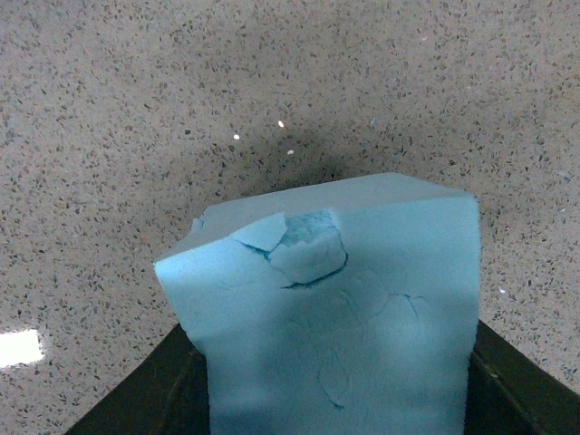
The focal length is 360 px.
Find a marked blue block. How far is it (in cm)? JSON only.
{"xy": [324, 298], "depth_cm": 7.0}
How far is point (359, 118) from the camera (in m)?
0.192
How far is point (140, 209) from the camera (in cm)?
18.9
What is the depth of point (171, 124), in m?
0.189
